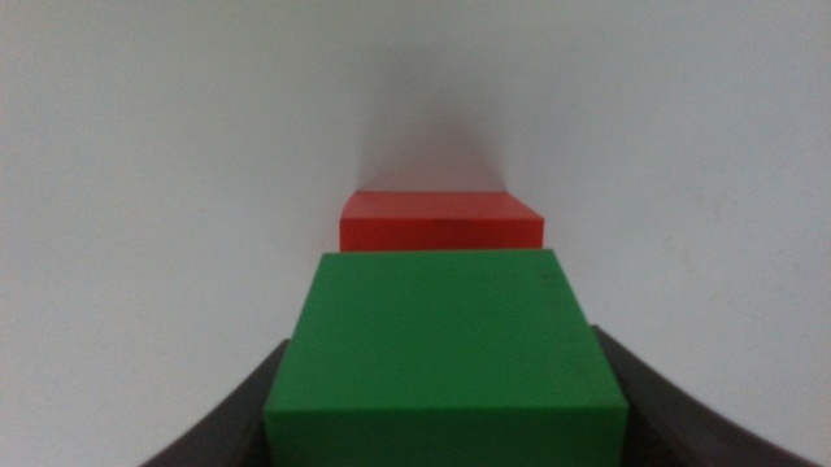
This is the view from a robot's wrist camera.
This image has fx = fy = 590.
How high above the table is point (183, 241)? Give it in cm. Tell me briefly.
Point (183, 241) is 0.0 cm above the table.

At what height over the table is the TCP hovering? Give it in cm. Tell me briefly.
To bring its tips level with the table, the hand must descend 7.3 cm.

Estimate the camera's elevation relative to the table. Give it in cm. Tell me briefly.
The lens's height over the table is 18.4 cm.

